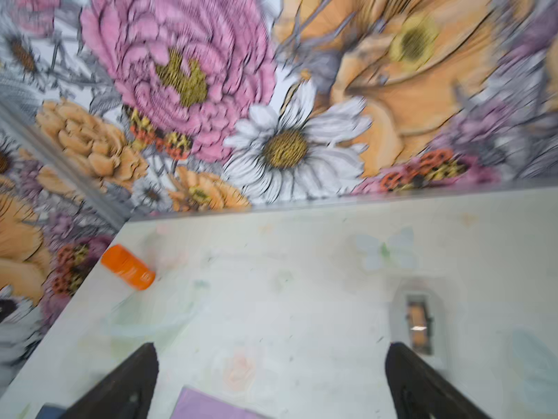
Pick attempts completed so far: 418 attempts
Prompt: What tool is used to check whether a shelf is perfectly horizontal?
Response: A spirit level

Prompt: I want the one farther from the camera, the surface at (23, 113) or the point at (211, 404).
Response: It's the surface at (23, 113).

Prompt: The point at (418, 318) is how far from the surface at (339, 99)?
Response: 33.4cm or so.

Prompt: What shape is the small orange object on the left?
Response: A short cylinder

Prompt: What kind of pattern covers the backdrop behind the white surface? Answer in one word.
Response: Floral

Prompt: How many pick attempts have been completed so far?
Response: So far, 418 pick attempts have been completed.

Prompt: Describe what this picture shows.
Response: Two dark gripper fingers reach over a pale surface holding a few small items, with a colourful printed backdrop behind it.

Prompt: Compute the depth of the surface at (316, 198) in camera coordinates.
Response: Approximately 58.0cm.

